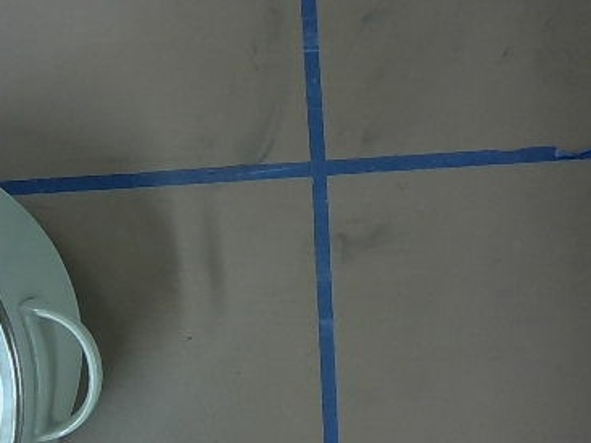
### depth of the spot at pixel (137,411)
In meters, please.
0.50m

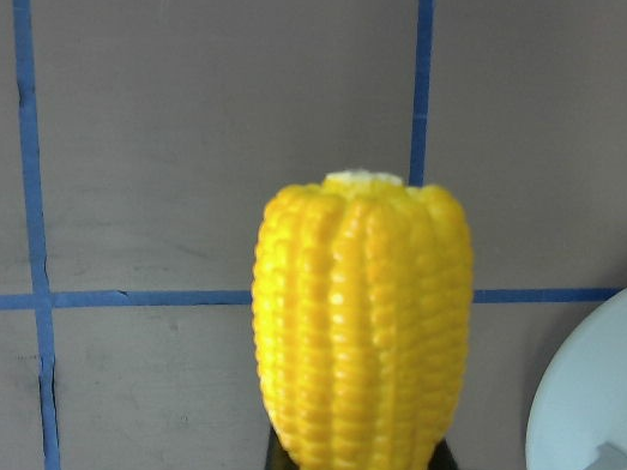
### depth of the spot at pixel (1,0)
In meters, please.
0.32m

